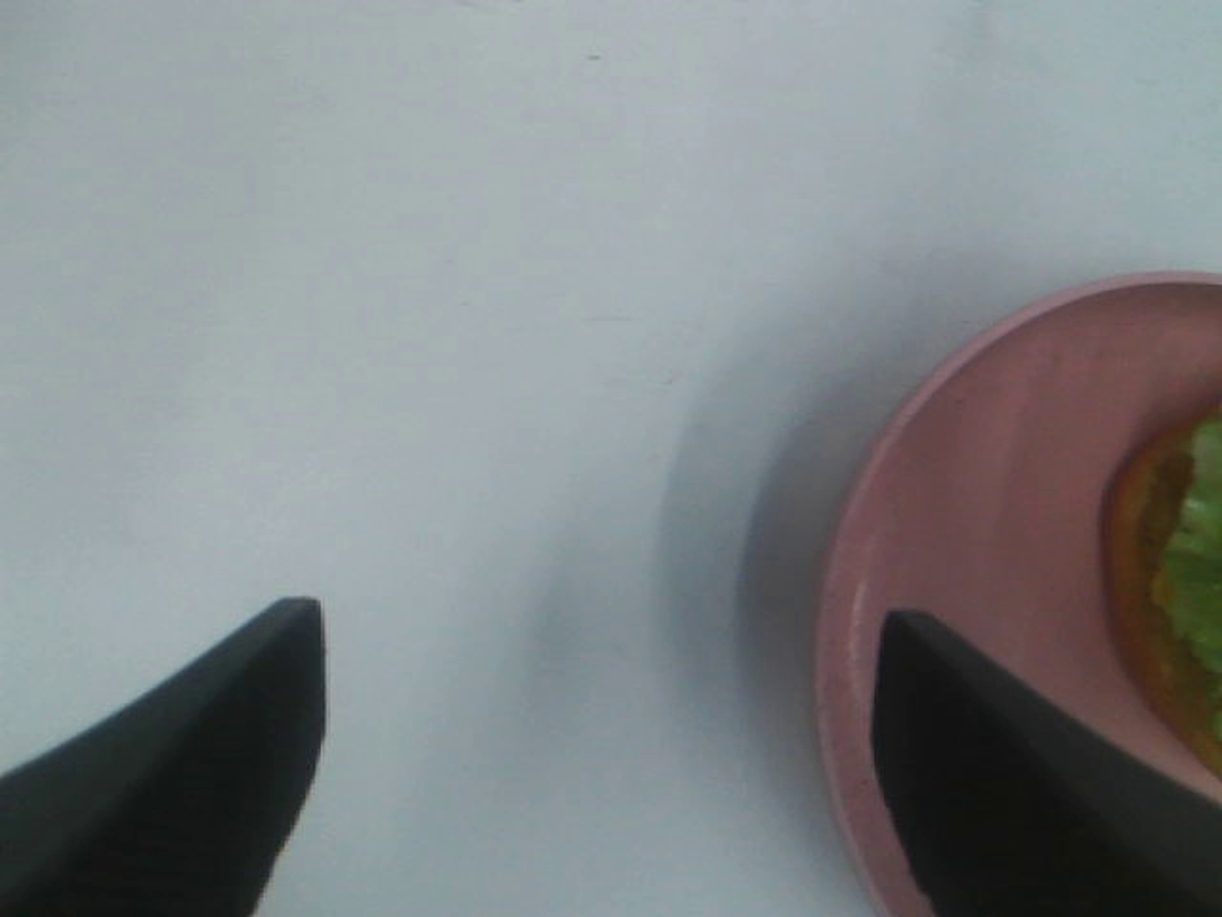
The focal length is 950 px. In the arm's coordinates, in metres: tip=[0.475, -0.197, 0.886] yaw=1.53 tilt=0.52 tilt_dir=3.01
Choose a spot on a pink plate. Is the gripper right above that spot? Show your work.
Pink plate: pixel (976, 497)
Where the gripper would land: (573, 620)
Error right in the picture ≈ 0.107 m
Error up in the picture ≈ 0.032 m
Picture right, in the arm's axes = (cos(yaw), sin(yaw)) = (cos(1.53), sin(1.53)) = (0.041, 0.999)
Picture up, in the arm's axes = (-sin(yaw), cos(yaw)) = (-0.999, 0.041)
Move = error right × picture right + error up × picture up = 0.107 × (0.041, 0.999) + 0.032 × (-0.999, 0.041) = (-0.028, 0.108) m
Goal = tip + move = (0.475, -0.197) + (-0.028, 0.108) = (0.447, -0.089) m
Length of the move = √((-0.028)² + 0.108²) = 0.112 m
Lined up (within 0.02 m)? 0.112 ≥ 0.02, so no
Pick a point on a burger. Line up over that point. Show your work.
Burger: pixel (1182, 574)
Where the gripper would land: (573, 620)
Error right in the picture ≈ 0.139 m
Error up in the picture ≈ 0.013 m
Picture right, in the arm's axes = (cos(yaw), sin(yaw)) = (cos(1.53), sin(1.53)) = (0.041, 0.999)
Picture up, in the arm's axes = (-sin(yaw), cos(yaw)) = (-0.999, 0.041)
Move = error right × picture right + error up × picture up = 0.139 × (0.041, 0.999) + 0.013 × (-0.999, 0.041) = (-0.007, 0.139) m
Goal = tip + move = (0.475, -0.197) + (-0.007, 0.139) = (0.468, -0.058) m
Length of the move = √((-0.007)² + 0.139²) = 0.139 m
Lined up to begin with (within 0.02 m)? 0.139 ≥ 0.02, so no
